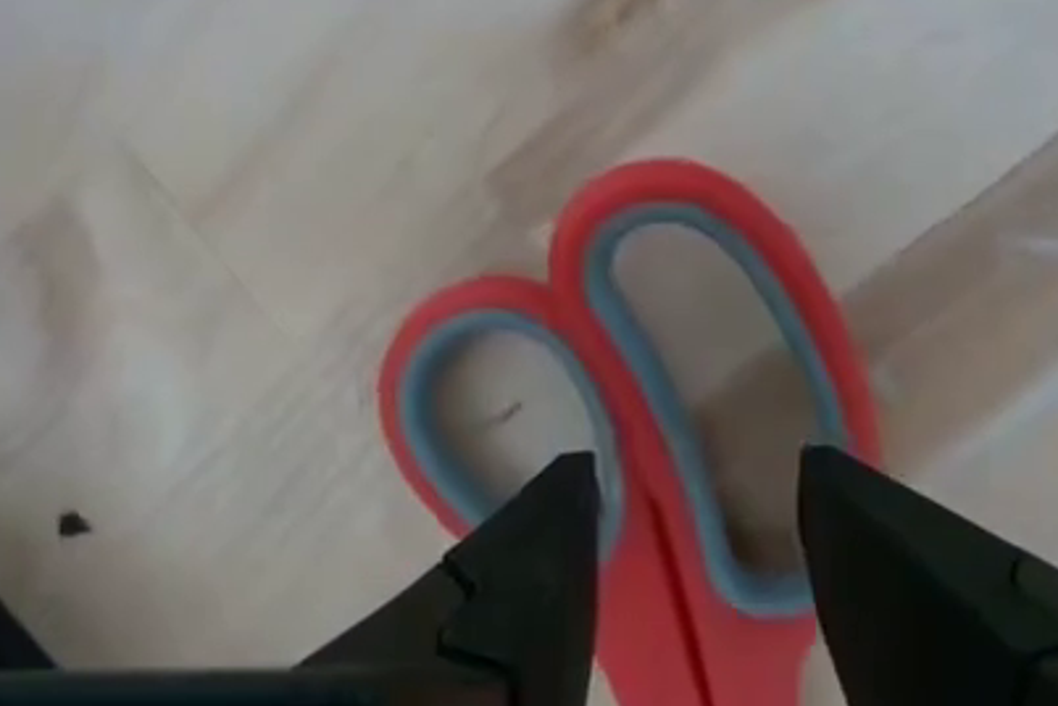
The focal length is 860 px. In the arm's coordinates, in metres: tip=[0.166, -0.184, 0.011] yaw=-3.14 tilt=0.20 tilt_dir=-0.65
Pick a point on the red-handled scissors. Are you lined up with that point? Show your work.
Red-handled scissors: pixel (648, 412)
Going straight down, the gripper lands at: (701, 418)
Gap right in the picture ≈ -0.008 m
Gap up in the picture ≈ 0.001 m
Picture right, in the arm's axes = (cos(yaw), sin(yaw)) = (cos(-3.14), sin(-3.14)) = (-1.000, -0.002)
Picture up, in the arm's axes = (-sin(yaw), cos(yaw)) = (0.002, -1.000)
Move = gap right × picture right + gap up × picture up = -0.008 × (-1.000, -0.002) + 0.001 × (0.002, -1.000) = (0.008, -0.001) m
Target = tip + move = (0.166, -0.184) + (0.008, -0.001) = (0.174, -0.185) m
Length of the move = √(0.008² + (-0.001)²) = 0.008 m
Lined up (within 0.02 m)? 0.008 < 0.02, so yes
